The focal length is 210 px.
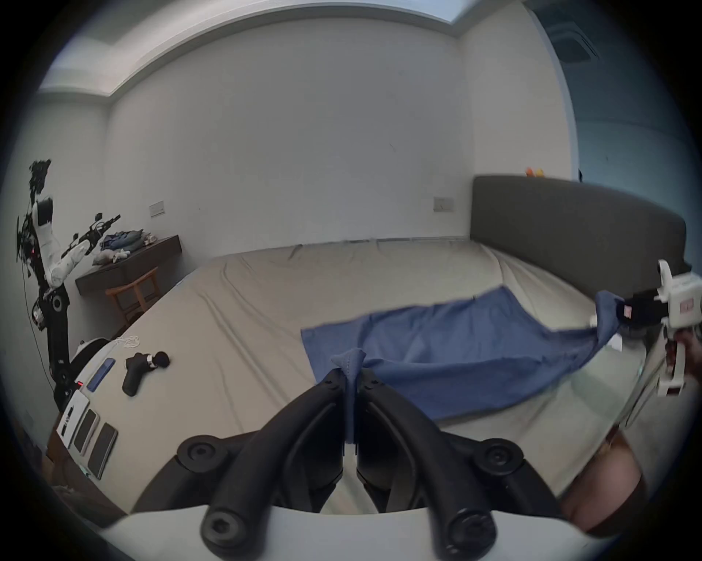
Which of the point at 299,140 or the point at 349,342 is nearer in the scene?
the point at 349,342

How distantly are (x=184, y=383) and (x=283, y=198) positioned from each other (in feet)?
3.845

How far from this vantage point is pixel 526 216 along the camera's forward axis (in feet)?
2.779

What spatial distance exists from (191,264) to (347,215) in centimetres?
125.6

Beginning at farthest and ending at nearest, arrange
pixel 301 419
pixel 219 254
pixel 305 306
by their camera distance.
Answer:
pixel 219 254 > pixel 305 306 > pixel 301 419

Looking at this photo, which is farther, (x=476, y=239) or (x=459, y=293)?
(x=476, y=239)

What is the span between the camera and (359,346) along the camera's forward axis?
1.570ft

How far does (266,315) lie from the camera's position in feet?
2.049

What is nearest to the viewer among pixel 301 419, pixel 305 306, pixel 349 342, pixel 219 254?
pixel 301 419

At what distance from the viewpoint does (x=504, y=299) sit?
58.0cm

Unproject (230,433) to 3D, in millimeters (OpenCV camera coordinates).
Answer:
(-215, 272, 264)

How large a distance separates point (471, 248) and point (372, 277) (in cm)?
78.3

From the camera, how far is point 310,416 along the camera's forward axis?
0.216 ft

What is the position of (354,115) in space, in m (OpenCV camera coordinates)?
(0.022, -1.063, 1.050)

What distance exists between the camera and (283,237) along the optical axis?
133.6cm

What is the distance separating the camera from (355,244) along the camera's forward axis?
1.294 meters

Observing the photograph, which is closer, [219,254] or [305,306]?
[305,306]

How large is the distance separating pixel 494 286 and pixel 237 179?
1.546m

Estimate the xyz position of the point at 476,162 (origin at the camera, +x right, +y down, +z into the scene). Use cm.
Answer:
(95.3, -90.4, 122.3)

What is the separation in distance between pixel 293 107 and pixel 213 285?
1.167 m

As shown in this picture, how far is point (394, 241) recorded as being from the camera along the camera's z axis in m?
1.356

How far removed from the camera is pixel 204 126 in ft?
2.993

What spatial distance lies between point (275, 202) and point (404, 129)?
0.994 meters
